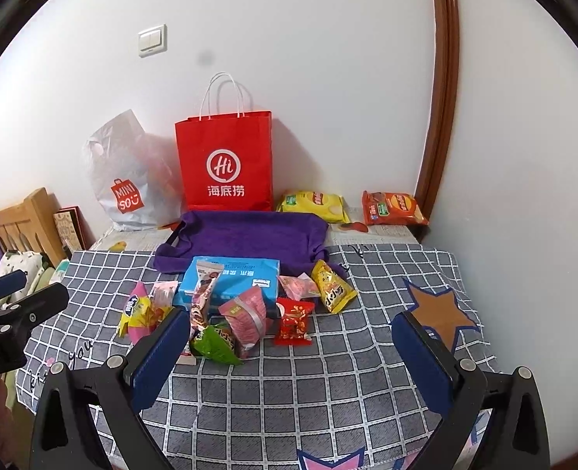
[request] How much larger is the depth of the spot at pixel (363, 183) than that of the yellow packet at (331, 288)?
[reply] 31.1 centimetres
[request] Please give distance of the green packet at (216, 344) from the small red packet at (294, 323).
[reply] 11.2 centimetres
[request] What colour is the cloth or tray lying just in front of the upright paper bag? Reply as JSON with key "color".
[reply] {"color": "purple"}
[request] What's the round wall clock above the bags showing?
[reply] No clock there, it's a white wall switch.
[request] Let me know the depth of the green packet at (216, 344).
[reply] 27.3 centimetres
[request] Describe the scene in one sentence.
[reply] Black gripper fingers frame a table with a patterned cloth, holding a pile of colourful snack packets, with shopping bags standing behind them against a pale wall.
